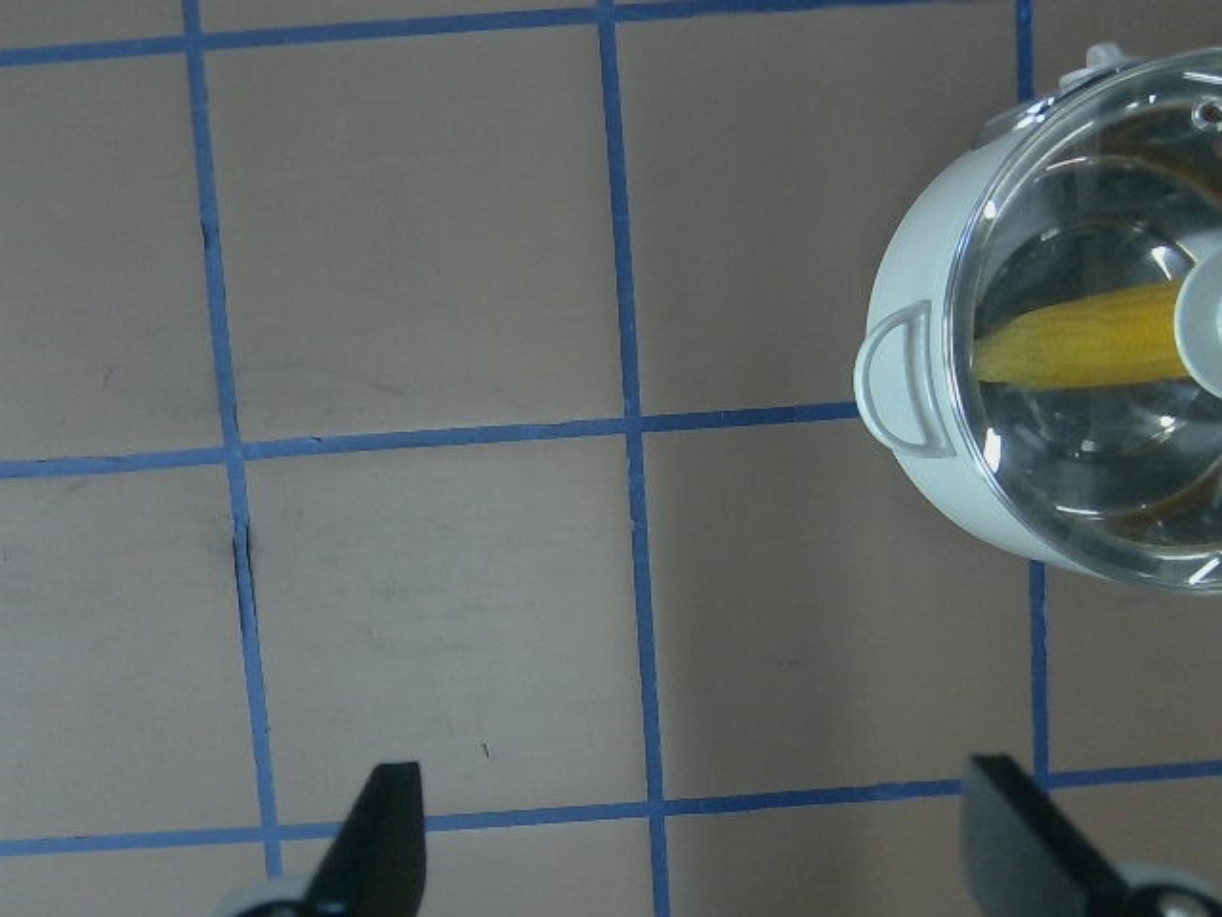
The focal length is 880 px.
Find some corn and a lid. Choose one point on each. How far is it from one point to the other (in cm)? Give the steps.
Corn: at (1110, 339), depth ≈ 43.7 cm
Lid: at (1089, 262), depth ≈ 48.9 cm
Difference across the image ≈ 5.2 cm
Depth difference = 48.9 - 43.7 = 5.2 cm
Total distance = √(difference across the image² + depth difference²) = √(5.2² + 5.2²) = 7.4 cm
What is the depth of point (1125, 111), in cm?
40.0
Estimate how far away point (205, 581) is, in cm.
53.5
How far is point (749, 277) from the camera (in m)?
0.52
